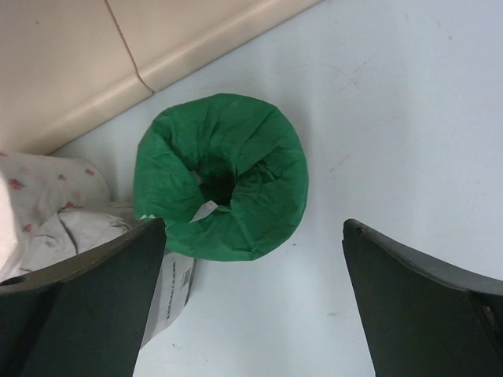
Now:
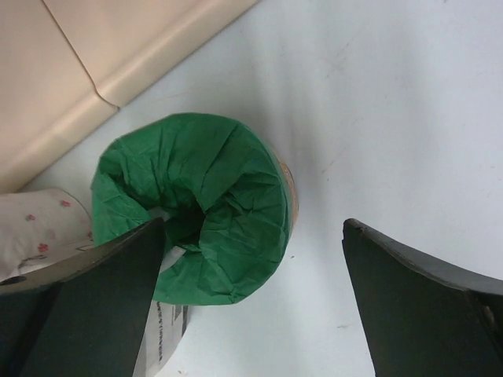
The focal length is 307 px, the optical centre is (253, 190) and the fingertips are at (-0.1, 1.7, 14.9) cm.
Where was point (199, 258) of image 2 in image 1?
[226, 217]
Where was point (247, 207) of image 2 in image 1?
[277, 174]
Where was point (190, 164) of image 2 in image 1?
[231, 135]
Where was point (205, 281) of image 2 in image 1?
[229, 238]
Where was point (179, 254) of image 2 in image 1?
[212, 208]
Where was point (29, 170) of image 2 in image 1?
[62, 137]
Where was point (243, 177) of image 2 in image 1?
[276, 149]
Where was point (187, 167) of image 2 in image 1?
[228, 137]
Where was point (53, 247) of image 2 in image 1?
[78, 206]
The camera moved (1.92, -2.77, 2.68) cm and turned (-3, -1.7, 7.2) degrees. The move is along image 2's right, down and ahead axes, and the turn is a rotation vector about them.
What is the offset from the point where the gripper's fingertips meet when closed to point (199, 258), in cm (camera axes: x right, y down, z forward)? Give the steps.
Match in image 1: (226, 217)
Lens distortion: small
Corrected for the turn = (226, 217) rotated by (3, 1.7, -7.2) degrees = (238, 203)
Disparity in y = 203 - 258 = -55 px
Pixels from centre = 203 - 190 = 13 px
Depth = (focal length * move down - pixels from centre * move ahead) / disparity = (307 * (-2.77) - 13 * 2.68) / (-55) = (-850.39 - 34.84) / (-55) = -885.23 / (-55) = 16.1 cm
Right of the camera = (x - centre x) * depth / focal length = (199 - 253) * 16.1 / 307 = -2.8 cm
Down from the camera = (y - centre y) * depth / focal length = (258 - 190) * 16.1 / 307 = 3.6 cm
From the fingertips = (right, down, depth) - fingertips = (-2.8, 3.6, 16.1) - (-0.1, 1.7, 14.9) = (-2.7, 1.9, 1.2) cm
Between the fingers? no
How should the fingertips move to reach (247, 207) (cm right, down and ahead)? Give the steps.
Match in image 1: (277, 174)
Lens distortion: small
Corrected for the turn = (277, 174) rotated by (3, 1.7, -7.2) degrees = (283, 154)
Disparity in y = 154 - 207 = -53 px
Pixels from centre = 154 - 190 = -36 px
Depth = (focal length * move down - pixels from centre * move ahead) / disparity = (307 * (-2.77) - (-36) * 2.68) / (-53) = (-850.39 - (-96.48)) / (-53) = -753.91 / (-53) = 14.2 cm
Right of the camera = (x - centre x) * depth / focal length = (247 - 253) * 14.2 / 307 = -0.3 cm
Down from the camera = (y - centre y) * depth / focal length = (207 - 190) * 14.2 / 307 = 0.8 cm
From the fingertips = (right, down, depth) - fingertips = (-0.3, 0.8, 14.2) - (-0.1, 1.7, 14.9) = (-0.2, -0.9, -0.7) cm
Between the fingers? maybe
